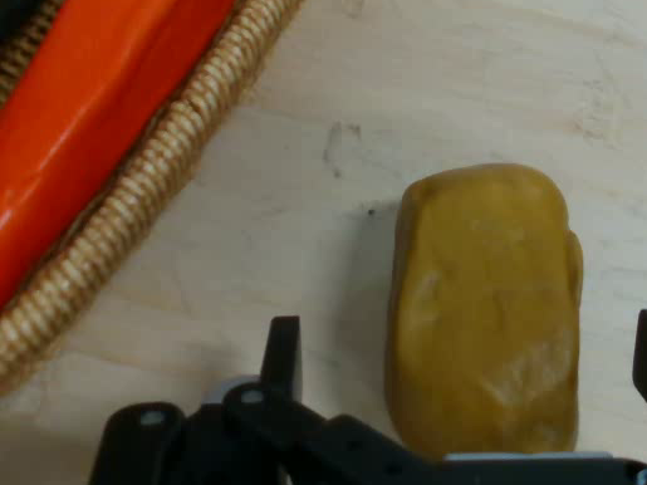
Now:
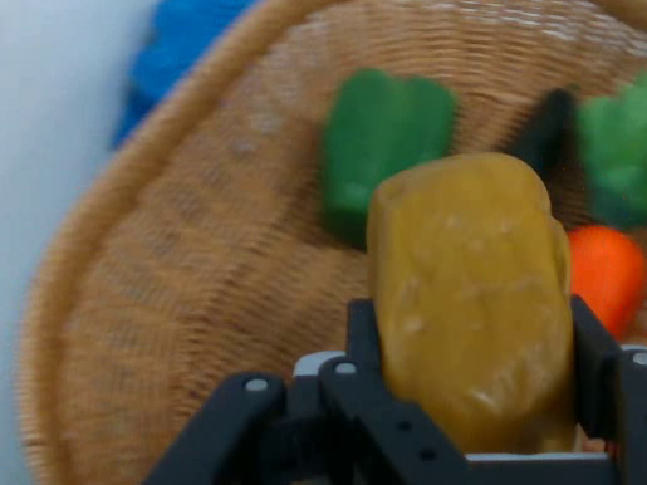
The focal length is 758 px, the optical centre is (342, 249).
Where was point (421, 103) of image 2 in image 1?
out of view
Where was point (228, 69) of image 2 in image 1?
out of view
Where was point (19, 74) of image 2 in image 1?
out of view
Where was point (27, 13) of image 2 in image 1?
out of view
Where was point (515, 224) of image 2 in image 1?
moved
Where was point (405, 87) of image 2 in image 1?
out of view
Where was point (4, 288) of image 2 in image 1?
out of view
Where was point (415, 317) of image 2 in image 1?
moved
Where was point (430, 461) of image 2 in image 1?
on the gripper
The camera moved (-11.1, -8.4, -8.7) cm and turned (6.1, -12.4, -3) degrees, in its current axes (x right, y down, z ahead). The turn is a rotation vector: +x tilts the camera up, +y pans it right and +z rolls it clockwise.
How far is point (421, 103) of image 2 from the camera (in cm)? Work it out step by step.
Match in image 1: out of view, so can't triangulate
Estimated depth ≈ 36.9 cm
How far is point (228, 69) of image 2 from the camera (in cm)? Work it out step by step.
Match in image 1: out of view, so can't triangulate
Estimated depth ≈ 38.8 cm
